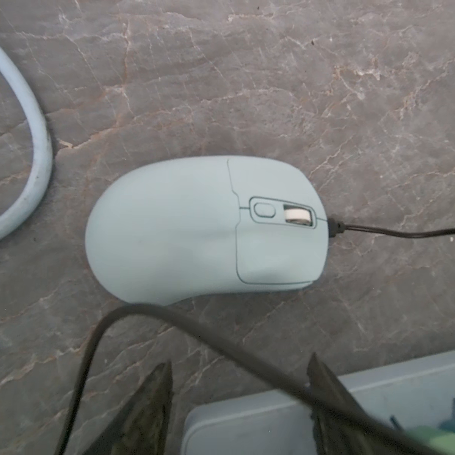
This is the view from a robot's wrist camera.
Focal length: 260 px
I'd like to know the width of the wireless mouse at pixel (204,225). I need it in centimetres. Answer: 5.2 centimetres
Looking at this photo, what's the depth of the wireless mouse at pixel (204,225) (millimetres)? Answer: 94 millimetres
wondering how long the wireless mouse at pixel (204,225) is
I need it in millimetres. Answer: 107 millimetres
